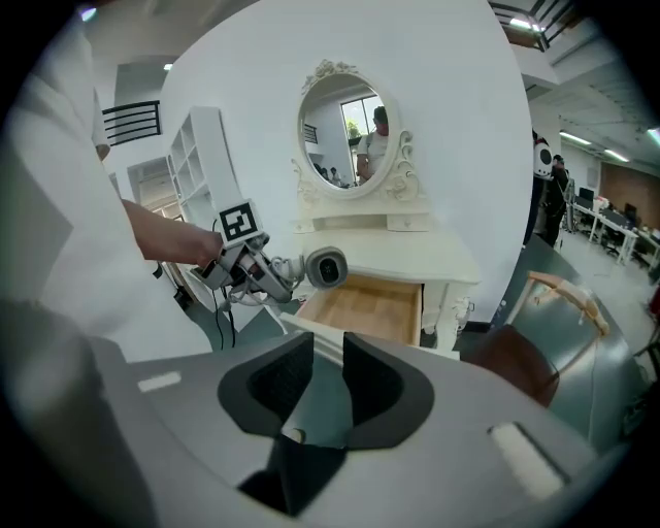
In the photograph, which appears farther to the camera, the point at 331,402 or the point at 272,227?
the point at 272,227

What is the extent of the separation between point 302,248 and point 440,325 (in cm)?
61.7

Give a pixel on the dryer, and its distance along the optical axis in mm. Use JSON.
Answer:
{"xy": [325, 267], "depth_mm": 236}

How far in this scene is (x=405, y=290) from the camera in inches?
19.33

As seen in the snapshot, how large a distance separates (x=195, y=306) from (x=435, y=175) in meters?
2.787

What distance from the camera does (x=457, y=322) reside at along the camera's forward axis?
1.327ft

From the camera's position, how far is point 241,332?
4.139 ft

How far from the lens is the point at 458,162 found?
19.19 inches

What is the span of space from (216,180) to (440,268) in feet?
4.918

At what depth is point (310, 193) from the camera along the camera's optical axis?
849 millimetres

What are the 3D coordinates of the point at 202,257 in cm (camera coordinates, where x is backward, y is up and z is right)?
(-23.0, 0.6, -22.4)

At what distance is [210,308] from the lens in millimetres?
1583

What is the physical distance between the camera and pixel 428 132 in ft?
1.578

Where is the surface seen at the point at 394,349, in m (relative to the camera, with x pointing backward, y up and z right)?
(-0.079, -0.051, 0.037)

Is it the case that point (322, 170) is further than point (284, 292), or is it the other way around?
point (322, 170)

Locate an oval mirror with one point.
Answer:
(345, 129)

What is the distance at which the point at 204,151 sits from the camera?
0.856 m

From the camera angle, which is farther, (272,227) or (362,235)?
(272,227)

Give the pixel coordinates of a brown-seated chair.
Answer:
(536, 356)

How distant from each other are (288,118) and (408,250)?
0.985 m
